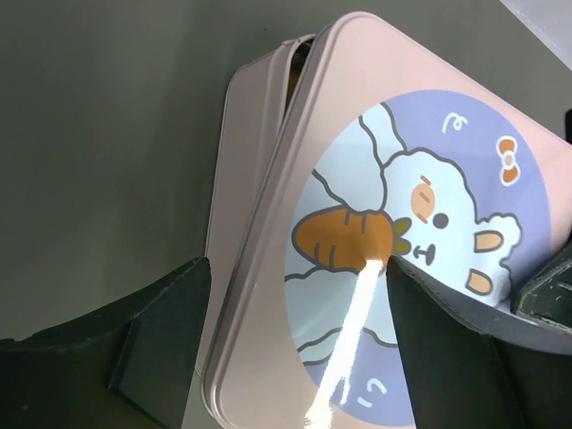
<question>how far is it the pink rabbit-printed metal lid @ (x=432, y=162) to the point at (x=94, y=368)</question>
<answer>about 5.9 in</answer>
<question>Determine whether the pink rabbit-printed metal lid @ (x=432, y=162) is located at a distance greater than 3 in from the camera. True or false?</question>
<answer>true</answer>
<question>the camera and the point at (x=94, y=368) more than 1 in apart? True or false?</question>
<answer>true</answer>
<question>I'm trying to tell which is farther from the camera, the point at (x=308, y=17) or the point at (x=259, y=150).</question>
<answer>the point at (x=308, y=17)</answer>
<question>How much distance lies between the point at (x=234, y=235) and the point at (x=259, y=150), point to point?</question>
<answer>about 1.5 in</answer>
